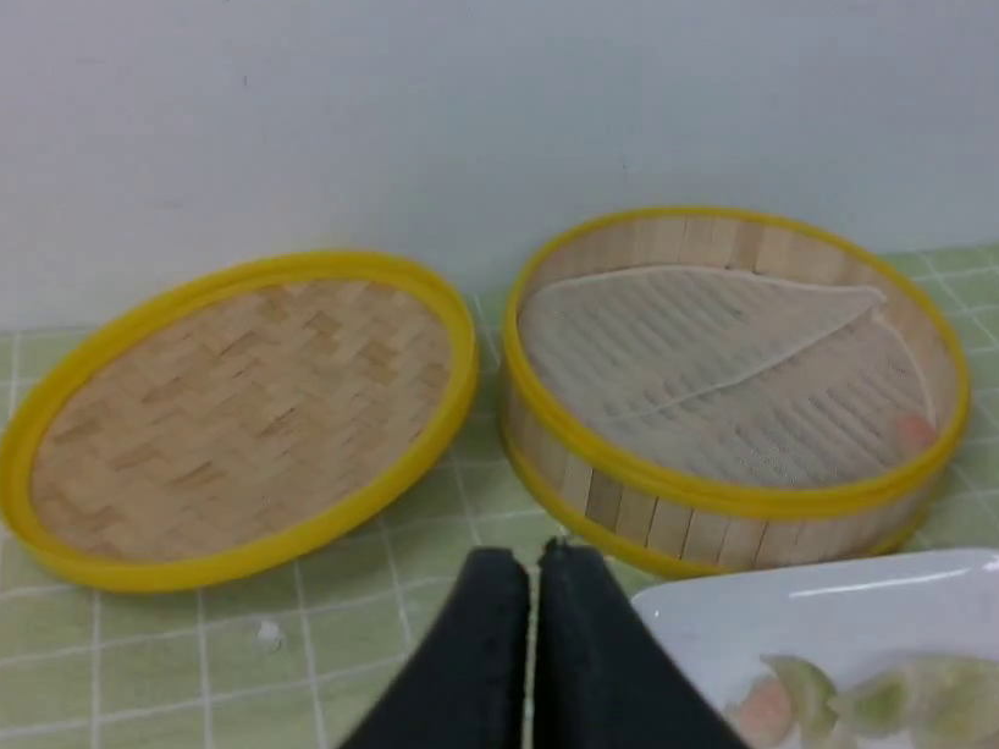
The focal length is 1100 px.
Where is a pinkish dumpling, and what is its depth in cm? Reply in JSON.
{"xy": [763, 711], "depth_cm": 50.1}
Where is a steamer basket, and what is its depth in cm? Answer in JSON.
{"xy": [738, 505], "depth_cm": 52.2}
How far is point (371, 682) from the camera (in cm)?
51.3
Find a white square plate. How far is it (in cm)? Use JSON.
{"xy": [897, 601], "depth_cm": 54.8}
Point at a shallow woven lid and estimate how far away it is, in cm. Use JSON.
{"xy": [242, 418], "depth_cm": 61.4}
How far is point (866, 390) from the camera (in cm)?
64.3
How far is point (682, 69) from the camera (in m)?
0.663
